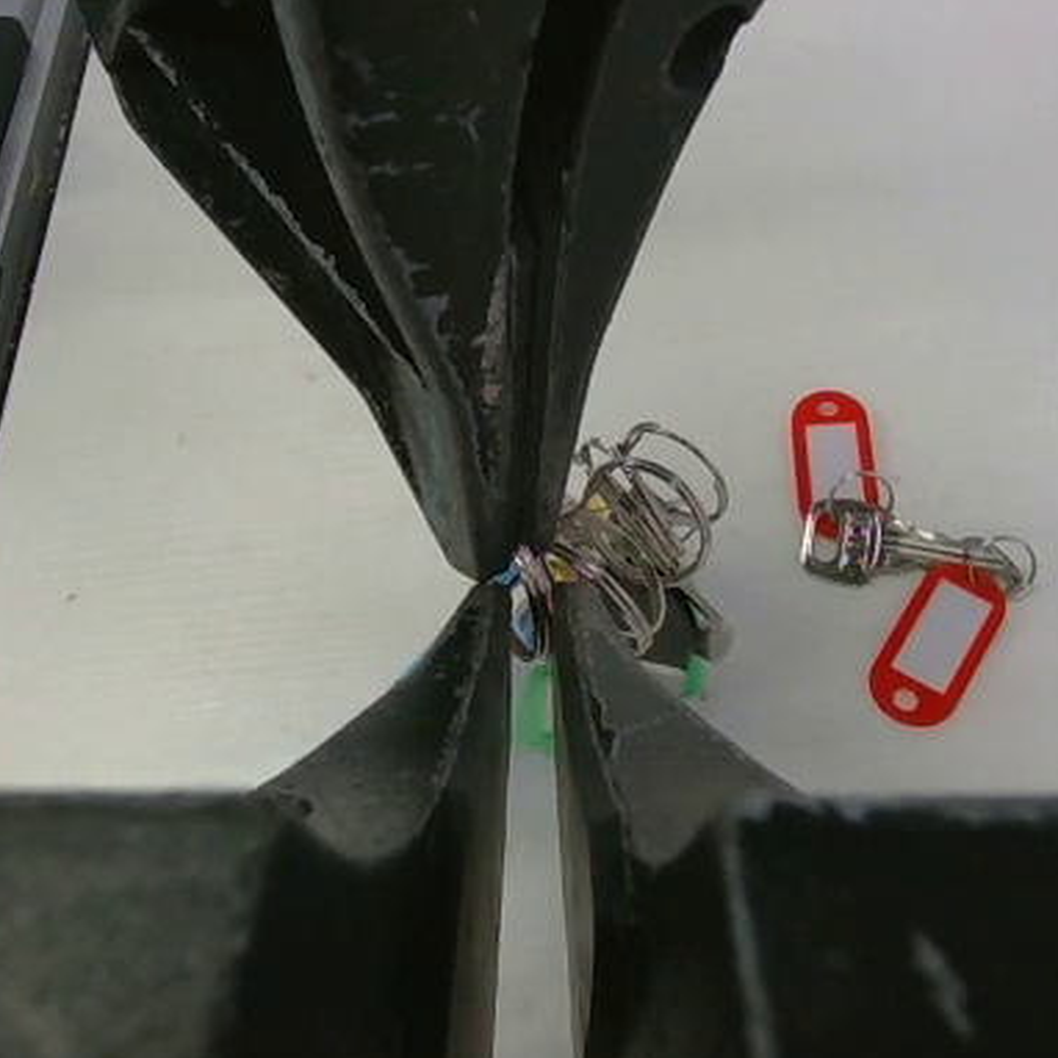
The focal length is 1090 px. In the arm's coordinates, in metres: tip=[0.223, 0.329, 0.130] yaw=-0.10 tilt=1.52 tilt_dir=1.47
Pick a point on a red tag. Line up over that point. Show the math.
Red tag: at (948, 627)
Going straight down, the gripper lands at: (532, 601)
Gap right in the image ~ 0.101 m
Gap up in the image ~ 0.056 m (measured in the arm's xy plane; from this camera angle, the point appears below the landing spot)
Image right, in the arm's axes = (cos(yaw), sin(yaw)) = (cos(-0.10), sin(-0.10)) = (0.995, -0.100)
Image up, in the arm's axes = (-sin(yaw), cos(yaw)) = (0.100, 0.995)
Move = gap right * image right + gap up * image up = 0.101 * (0.995, -0.100) + 0.056 * (0.100, 0.995) = (0.106, 0.046) m
New position = tip + move = (0.223, 0.329) + (0.106, 0.046) = (0.329, 0.375) m
Length of the move = sqrt(0.106**2 + 0.046**2) = 0.116 m
Already lined up (within 0.02 m)? 0.116 >= 0.02, so no
